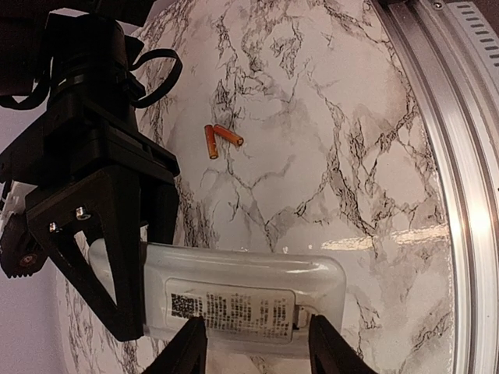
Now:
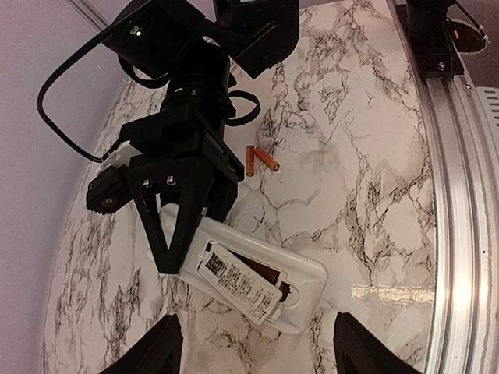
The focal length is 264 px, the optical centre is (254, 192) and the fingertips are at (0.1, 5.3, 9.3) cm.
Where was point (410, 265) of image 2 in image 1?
[417, 221]
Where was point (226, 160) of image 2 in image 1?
[149, 155]
